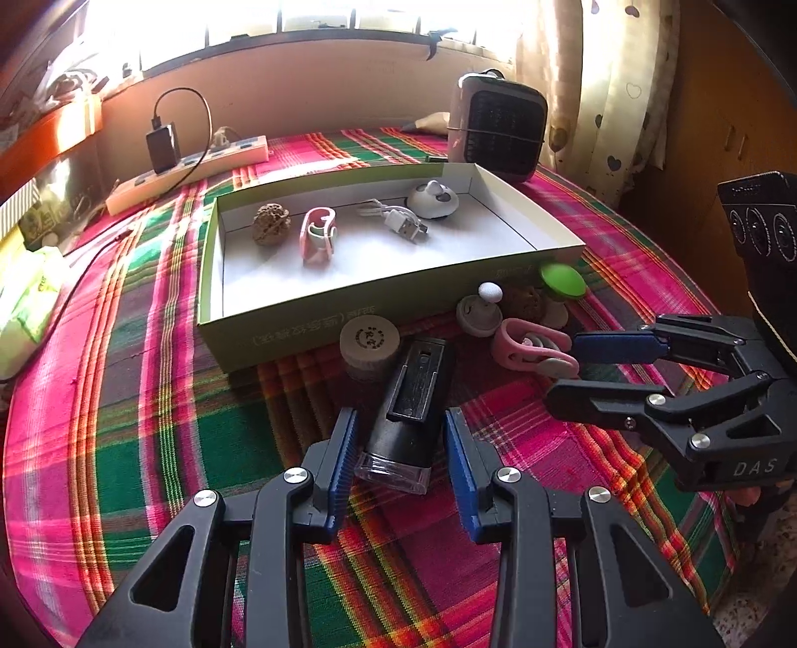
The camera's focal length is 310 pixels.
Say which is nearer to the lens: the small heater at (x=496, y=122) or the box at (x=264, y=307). It's the box.
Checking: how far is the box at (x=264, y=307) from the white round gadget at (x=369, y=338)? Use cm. About 4.8 cm.
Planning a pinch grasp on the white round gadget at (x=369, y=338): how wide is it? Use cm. Looks like 2.6 cm.
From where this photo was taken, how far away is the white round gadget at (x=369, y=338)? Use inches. Roughly 5.4 in.
